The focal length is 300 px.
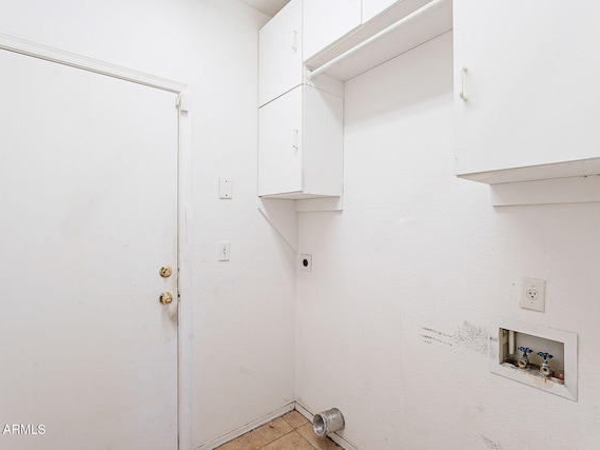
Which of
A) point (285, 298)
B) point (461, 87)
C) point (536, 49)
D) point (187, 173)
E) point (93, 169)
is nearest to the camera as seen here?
point (536, 49)

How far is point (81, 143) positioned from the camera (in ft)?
4.67

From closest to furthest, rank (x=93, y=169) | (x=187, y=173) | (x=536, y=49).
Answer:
(x=536, y=49)
(x=93, y=169)
(x=187, y=173)

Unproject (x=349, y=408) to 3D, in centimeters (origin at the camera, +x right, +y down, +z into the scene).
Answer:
(30, 109, 179)

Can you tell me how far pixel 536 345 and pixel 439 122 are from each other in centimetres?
98

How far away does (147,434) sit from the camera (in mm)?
1618

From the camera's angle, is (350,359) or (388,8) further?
(350,359)

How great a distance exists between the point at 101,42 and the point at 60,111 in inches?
15.7

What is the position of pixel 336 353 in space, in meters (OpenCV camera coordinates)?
(0.23, 0.80, 1.88)

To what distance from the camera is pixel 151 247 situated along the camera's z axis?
1618 mm

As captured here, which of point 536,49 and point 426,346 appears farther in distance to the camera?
point 426,346

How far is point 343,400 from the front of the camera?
1.84 meters

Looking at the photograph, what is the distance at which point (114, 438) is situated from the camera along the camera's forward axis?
1.52 metres

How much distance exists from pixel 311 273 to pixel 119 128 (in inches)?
54.3

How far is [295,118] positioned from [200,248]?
0.92 metres

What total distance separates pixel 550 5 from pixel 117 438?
2.37 metres

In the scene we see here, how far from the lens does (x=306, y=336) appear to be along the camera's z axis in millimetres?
2121

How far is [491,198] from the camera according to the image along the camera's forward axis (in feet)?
3.84

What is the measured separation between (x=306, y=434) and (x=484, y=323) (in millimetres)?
1362

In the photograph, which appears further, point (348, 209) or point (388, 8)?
point (348, 209)

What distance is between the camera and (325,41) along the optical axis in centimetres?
151

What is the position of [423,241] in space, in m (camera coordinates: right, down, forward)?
(0.58, 0.08, 1.42)

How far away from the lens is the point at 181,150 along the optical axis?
67.3 inches
